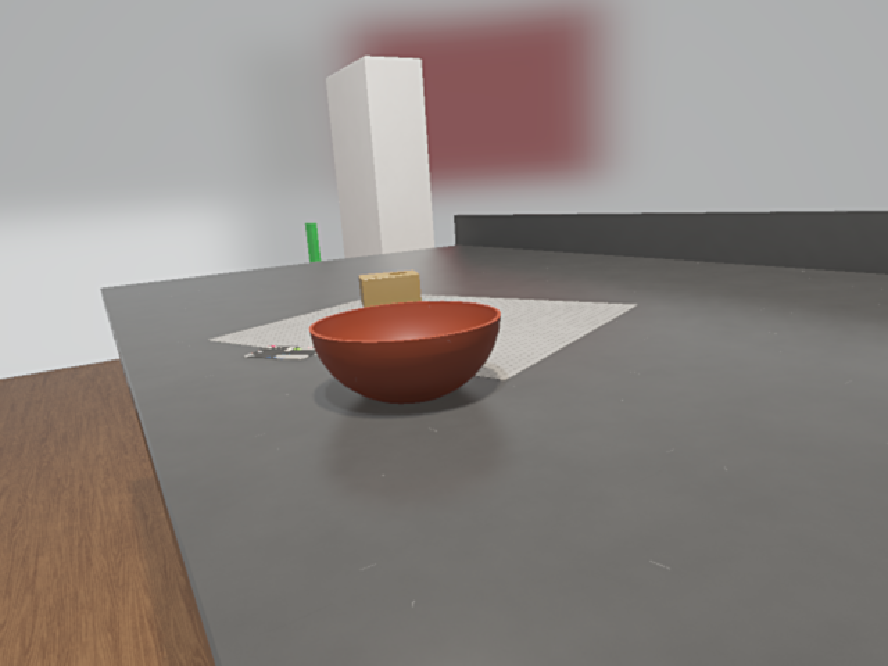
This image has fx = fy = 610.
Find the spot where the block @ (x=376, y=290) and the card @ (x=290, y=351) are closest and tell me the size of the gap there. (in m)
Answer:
0.241 m.
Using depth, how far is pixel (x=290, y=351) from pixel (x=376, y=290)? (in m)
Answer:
0.281 m.
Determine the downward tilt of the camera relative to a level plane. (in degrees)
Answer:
13°.
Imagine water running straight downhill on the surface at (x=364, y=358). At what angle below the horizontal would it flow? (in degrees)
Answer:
76°.
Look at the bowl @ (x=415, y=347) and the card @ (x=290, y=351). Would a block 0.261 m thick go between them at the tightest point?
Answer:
No.
